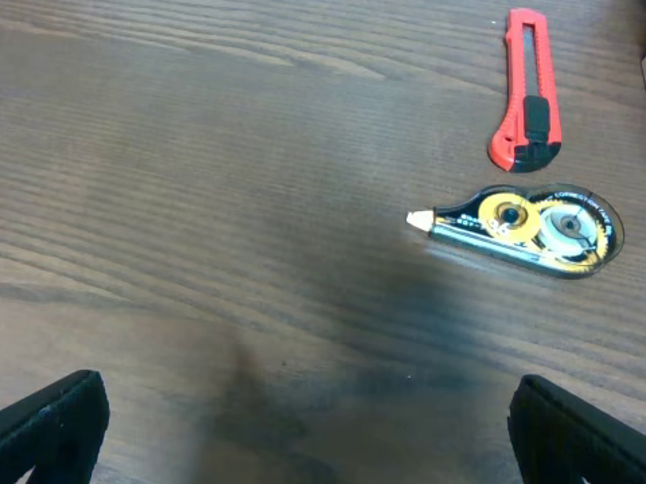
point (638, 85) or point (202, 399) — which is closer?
point (202, 399)

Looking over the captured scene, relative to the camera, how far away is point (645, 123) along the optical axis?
296mm

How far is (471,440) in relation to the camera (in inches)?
7.36

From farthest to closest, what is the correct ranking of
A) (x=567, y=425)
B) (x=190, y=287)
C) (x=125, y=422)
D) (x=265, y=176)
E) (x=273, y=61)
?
(x=273, y=61) → (x=265, y=176) → (x=190, y=287) → (x=125, y=422) → (x=567, y=425)

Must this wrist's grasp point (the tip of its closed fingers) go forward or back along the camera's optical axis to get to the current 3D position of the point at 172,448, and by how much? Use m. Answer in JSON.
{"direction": "forward", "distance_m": 0.090}

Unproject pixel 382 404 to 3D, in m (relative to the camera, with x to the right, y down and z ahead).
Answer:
(0.026, 0.072, 0.196)

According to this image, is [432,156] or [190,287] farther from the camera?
[432,156]

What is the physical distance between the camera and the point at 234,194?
269 millimetres

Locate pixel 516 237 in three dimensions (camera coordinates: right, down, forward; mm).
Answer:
(98, -2, 226)

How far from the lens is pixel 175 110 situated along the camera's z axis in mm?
317

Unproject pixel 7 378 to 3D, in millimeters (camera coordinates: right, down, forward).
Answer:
(-152, 66, 202)

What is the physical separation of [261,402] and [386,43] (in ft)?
0.953

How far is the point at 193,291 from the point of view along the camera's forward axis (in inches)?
9.03

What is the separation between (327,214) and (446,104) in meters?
0.128

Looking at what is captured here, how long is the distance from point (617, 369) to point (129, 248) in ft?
0.838

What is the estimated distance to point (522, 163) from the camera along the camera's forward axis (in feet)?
0.832

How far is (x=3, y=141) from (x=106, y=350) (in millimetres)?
198

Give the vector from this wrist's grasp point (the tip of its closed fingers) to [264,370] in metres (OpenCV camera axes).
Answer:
(-0.023, 0.027, 0.109)

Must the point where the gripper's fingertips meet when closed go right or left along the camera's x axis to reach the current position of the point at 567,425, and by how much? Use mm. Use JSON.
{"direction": "right", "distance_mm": 48}

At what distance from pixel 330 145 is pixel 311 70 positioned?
0.269ft

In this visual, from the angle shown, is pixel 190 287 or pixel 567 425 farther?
pixel 190 287

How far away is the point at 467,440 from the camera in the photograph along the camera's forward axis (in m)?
0.187

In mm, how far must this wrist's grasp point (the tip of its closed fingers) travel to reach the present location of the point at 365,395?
111

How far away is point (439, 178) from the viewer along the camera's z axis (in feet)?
0.900

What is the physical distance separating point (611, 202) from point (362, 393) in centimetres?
18.8

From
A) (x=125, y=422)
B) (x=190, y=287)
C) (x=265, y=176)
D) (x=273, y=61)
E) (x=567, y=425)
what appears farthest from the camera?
(x=273, y=61)

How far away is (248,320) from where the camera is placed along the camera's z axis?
21.9 cm
